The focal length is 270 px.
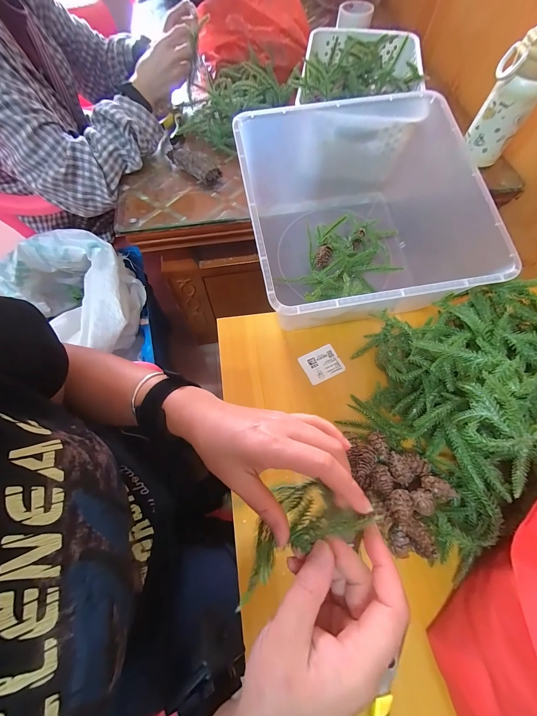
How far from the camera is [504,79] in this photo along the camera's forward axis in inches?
17.96

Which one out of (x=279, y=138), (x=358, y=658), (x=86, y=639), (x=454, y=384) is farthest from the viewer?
(x=279, y=138)

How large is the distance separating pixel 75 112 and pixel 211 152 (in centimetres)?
40.7

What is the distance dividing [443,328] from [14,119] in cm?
74.3

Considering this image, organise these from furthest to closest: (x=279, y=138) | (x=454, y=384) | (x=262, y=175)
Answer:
(x=262, y=175), (x=279, y=138), (x=454, y=384)

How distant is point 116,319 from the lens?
1.874 ft

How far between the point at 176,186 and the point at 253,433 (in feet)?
1.808

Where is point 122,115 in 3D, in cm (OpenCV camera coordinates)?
(-27.1, -45.0, 49.2)

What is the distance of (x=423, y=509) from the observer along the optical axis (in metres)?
0.307

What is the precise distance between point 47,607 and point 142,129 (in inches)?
27.66

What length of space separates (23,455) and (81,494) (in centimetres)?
4.7

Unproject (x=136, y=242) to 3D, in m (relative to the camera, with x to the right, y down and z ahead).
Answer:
(-0.254, -0.222, 0.514)

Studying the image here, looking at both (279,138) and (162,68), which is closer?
(279,138)

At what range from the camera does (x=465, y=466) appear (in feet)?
0.963

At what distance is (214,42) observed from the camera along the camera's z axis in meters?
0.680

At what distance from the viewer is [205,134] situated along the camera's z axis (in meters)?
0.594

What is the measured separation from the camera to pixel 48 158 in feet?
1.550

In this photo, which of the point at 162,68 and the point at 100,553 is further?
the point at 162,68

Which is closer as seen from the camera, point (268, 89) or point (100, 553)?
point (100, 553)

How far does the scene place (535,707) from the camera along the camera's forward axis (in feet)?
0.706

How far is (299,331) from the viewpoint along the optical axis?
44.3 centimetres

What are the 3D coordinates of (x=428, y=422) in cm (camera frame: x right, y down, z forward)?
(19.2, 7.8, 33.8)

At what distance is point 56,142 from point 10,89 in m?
0.076
